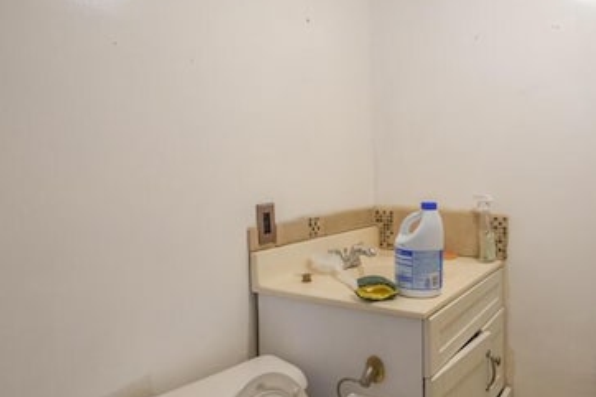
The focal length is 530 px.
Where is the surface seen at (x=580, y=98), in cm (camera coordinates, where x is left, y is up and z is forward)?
(-98, 34, 180)

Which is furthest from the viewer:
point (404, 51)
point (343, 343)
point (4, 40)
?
point (404, 51)

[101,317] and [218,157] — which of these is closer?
[101,317]

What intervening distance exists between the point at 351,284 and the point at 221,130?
1.94ft

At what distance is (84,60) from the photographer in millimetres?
1200

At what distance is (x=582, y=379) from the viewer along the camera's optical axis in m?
1.79

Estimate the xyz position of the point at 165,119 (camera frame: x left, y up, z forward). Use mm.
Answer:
(329, 192, 1367)

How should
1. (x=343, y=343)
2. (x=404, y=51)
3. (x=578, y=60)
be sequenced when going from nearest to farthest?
1. (x=343, y=343)
2. (x=578, y=60)
3. (x=404, y=51)

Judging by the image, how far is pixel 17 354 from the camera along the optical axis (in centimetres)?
105

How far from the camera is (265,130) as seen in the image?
1.69 metres

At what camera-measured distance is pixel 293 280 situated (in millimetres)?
1649

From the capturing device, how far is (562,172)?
6.01ft

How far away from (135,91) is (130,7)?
19 cm

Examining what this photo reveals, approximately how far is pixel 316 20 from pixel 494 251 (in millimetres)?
1060

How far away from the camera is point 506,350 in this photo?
76.5 inches

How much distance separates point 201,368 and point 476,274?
3.00 feet

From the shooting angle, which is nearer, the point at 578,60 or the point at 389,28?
the point at 578,60

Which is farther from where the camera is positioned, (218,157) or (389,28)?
(389,28)

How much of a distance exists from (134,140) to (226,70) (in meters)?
0.39

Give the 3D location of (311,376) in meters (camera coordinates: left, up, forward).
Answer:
(-0.04, -0.52, 1.47)

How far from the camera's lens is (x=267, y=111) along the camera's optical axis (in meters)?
1.70

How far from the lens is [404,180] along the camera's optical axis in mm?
2179

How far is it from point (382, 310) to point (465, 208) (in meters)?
0.87
